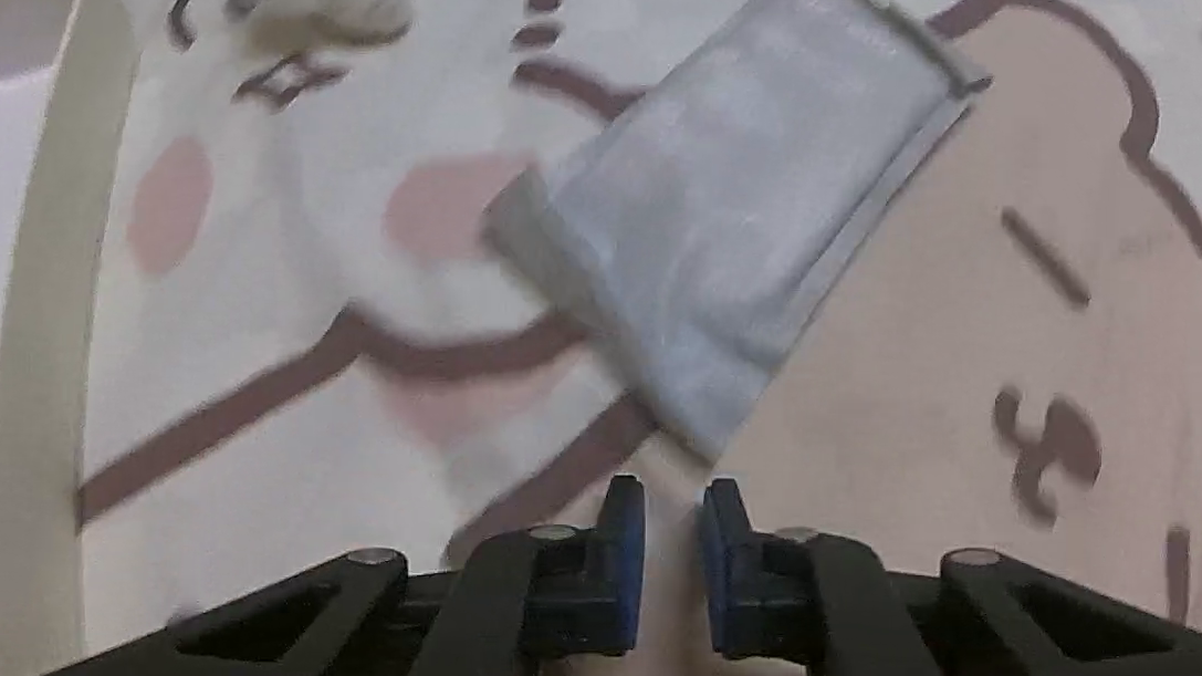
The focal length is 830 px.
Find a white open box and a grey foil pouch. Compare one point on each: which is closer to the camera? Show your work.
White open box: pixel (59, 207), depth ≈ 17.3 cm
Grey foil pouch: pixel (744, 174), depth ≈ 21.5 cm
Depths: 17.3 < 21.5
Closer to the camera: white open box
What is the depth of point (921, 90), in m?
0.22
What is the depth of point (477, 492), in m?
0.17
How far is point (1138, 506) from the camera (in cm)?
18.5
